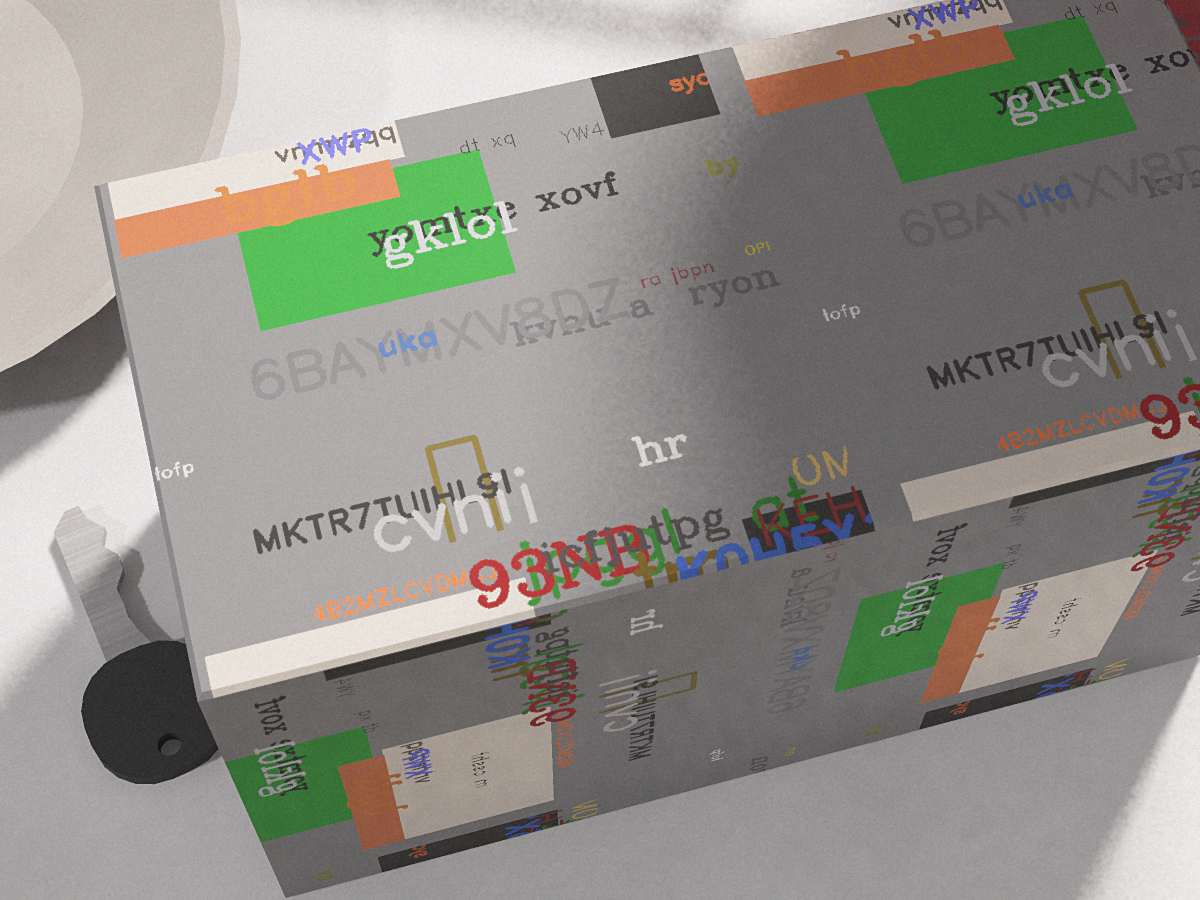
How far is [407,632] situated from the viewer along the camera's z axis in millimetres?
268

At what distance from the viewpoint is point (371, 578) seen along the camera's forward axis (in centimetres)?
27.2

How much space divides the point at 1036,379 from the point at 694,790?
0.104 m

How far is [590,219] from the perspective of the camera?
0.298 metres

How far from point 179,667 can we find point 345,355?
3.73 inches

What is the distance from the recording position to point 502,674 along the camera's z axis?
28.4cm

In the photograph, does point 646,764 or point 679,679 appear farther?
point 646,764

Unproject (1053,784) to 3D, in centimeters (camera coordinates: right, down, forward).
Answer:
(7.6, 5.6, 35.4)

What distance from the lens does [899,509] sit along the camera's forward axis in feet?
0.909

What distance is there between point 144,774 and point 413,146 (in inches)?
4.66

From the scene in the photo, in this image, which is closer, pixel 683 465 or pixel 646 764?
pixel 683 465

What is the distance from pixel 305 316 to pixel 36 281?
4.48 inches

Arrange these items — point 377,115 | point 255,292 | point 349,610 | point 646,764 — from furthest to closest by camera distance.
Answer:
point 377,115 > point 646,764 > point 255,292 > point 349,610

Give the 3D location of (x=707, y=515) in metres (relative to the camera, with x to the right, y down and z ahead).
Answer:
(0.014, 0.009, 0.276)

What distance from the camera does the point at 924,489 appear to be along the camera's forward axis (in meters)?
0.278

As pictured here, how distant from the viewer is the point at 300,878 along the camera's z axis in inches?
13.24

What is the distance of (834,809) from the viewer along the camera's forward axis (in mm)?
351
